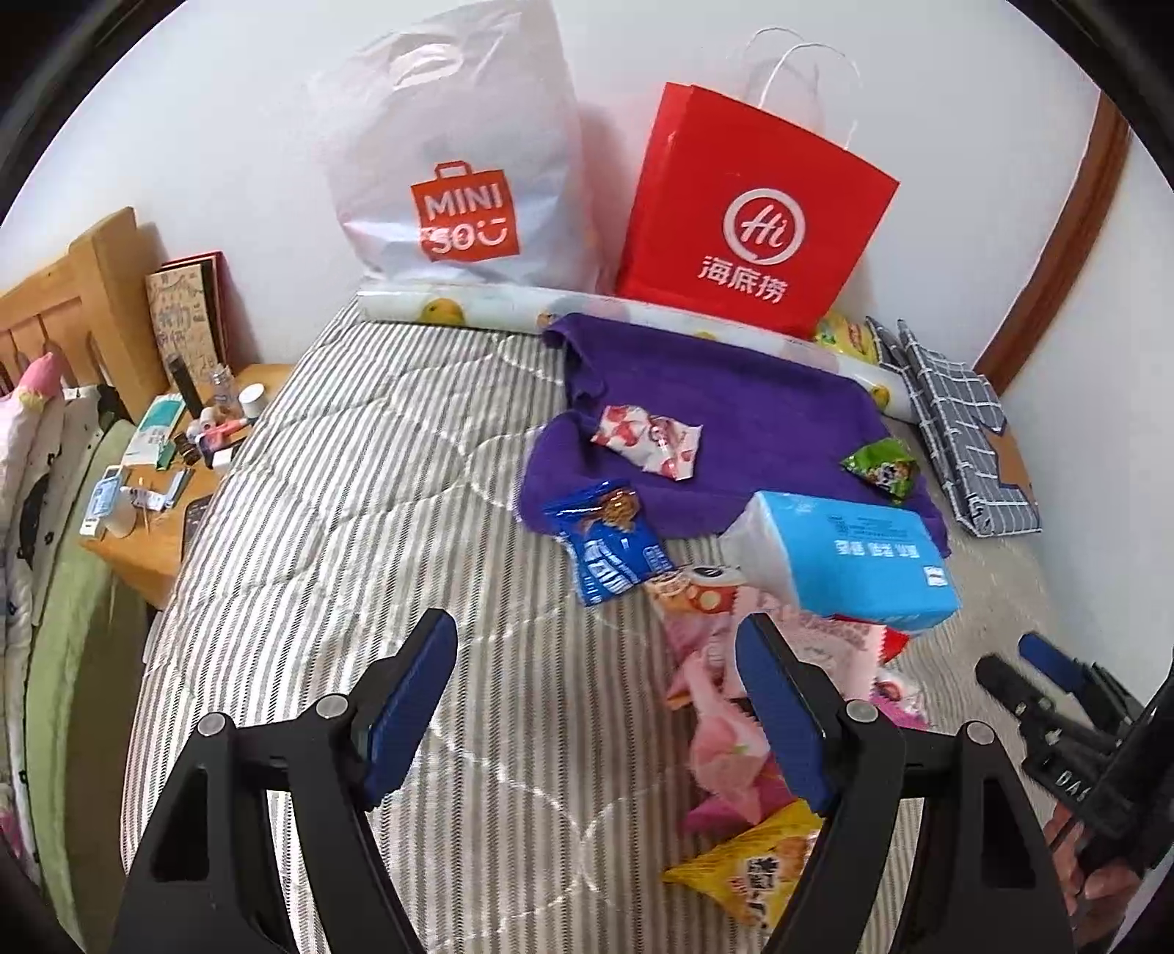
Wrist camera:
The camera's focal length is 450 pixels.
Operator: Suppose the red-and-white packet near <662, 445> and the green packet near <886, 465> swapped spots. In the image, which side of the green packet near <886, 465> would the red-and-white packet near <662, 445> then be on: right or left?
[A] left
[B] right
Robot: B
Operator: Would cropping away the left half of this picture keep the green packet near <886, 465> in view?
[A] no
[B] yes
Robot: B
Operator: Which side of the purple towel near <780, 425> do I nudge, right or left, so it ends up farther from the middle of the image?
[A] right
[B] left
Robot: B
